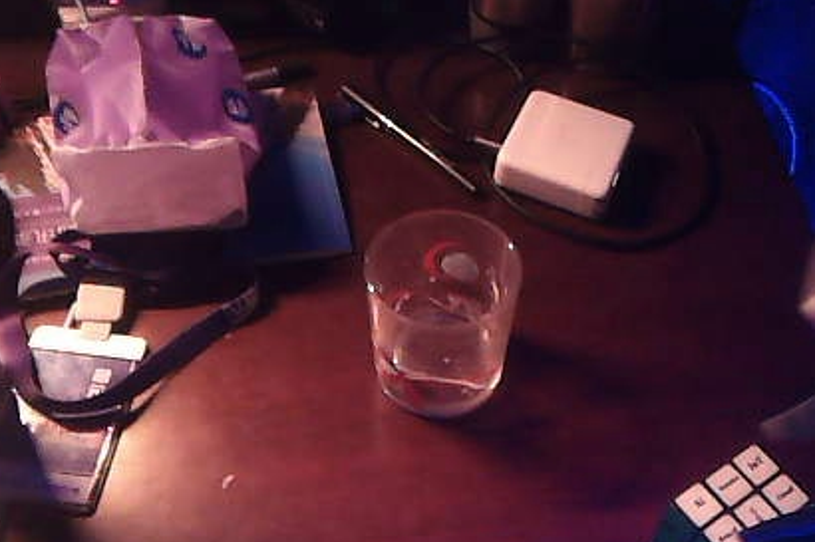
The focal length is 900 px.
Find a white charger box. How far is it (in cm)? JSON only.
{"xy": [563, 149], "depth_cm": 60.1}
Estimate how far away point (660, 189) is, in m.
0.63
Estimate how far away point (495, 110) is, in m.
0.66
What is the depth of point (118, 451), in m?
0.48
